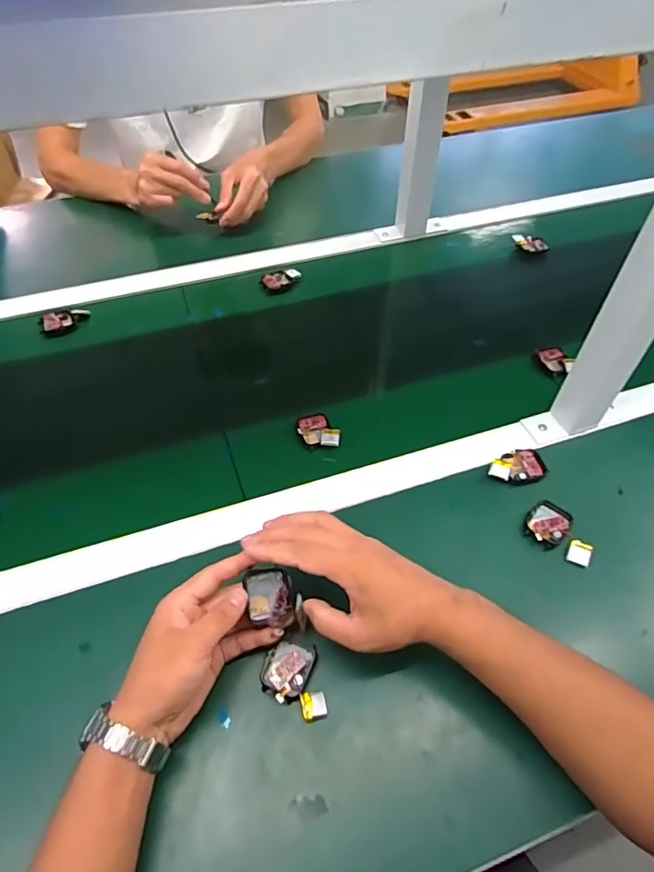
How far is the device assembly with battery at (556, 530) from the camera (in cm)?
51.1
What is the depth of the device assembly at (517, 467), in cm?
55.8
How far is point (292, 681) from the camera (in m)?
0.419
